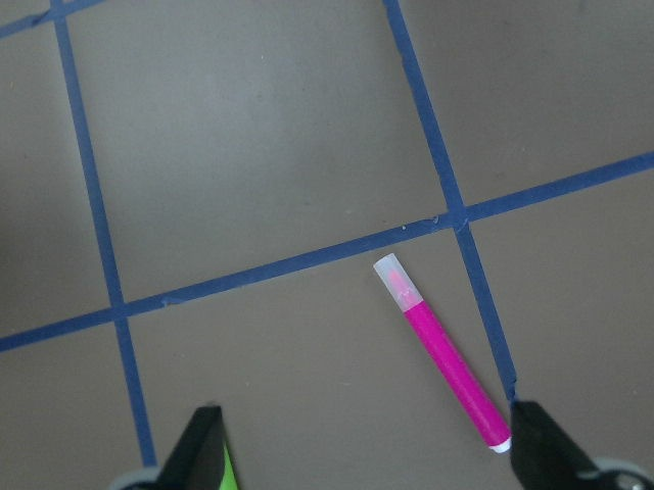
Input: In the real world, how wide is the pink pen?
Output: 15 mm
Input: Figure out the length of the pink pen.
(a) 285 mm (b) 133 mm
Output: (b) 133 mm
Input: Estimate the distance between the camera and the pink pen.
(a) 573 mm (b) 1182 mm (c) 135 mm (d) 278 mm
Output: (d) 278 mm
